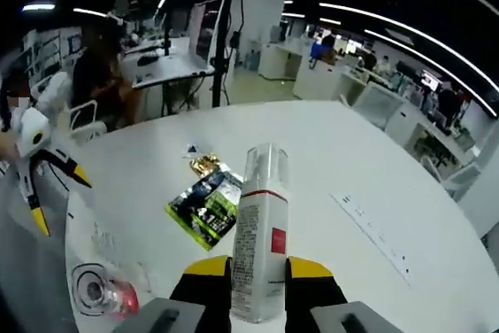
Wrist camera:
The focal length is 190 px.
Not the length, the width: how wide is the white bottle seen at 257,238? The white bottle seen at 257,238: about 32 mm.
